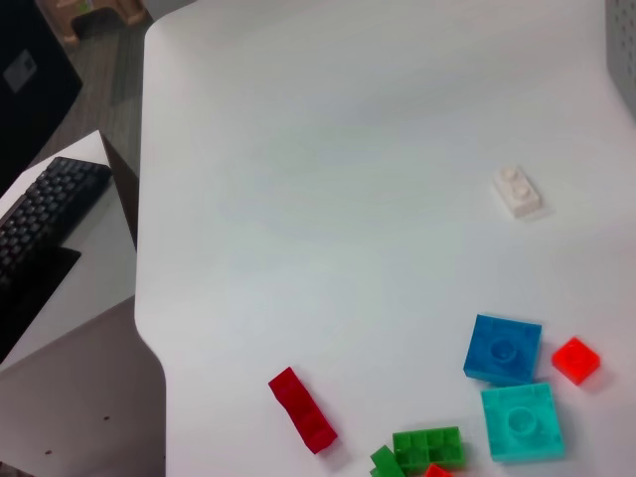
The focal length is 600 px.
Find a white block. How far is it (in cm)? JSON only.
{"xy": [518, 193], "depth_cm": 35.1}
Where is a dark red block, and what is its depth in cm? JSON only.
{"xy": [316, 432], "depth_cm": 30.8}
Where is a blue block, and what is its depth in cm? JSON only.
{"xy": [504, 345], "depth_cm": 30.0}
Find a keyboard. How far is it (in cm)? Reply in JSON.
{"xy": [45, 214], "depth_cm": 83.0}
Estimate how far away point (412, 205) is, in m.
0.383
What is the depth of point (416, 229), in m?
0.371
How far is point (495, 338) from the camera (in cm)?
30.3
